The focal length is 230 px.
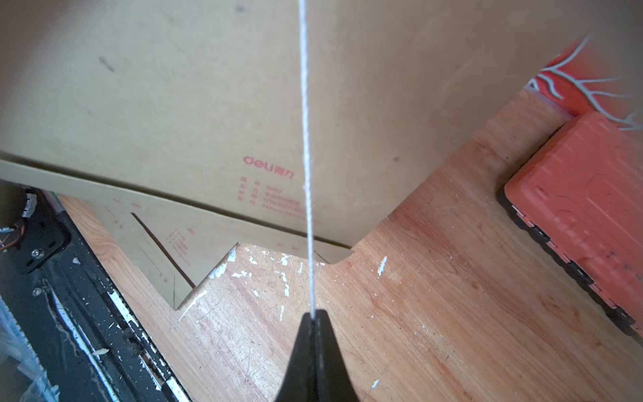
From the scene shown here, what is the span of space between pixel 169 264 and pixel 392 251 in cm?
33.3

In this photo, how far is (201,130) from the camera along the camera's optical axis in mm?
96

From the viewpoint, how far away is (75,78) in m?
0.081

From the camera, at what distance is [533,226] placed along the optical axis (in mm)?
323

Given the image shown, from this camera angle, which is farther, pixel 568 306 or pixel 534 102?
pixel 534 102

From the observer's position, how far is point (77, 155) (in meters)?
0.108

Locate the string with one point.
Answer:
(306,139)

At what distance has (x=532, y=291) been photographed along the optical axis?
0.326m

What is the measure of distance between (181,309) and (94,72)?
32.7 centimetres

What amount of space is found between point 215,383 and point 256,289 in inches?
4.63

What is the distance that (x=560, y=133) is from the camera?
347mm

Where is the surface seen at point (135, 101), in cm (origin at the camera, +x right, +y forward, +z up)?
(-7.0, 8.7, 3.4)

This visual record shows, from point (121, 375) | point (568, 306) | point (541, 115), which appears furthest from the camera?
point (541, 115)

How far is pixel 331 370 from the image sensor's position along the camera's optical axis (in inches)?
2.54

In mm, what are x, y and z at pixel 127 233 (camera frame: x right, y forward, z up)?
(-285, 342, -54)

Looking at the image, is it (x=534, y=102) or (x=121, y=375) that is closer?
(x=121, y=375)

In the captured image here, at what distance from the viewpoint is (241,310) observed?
319 millimetres
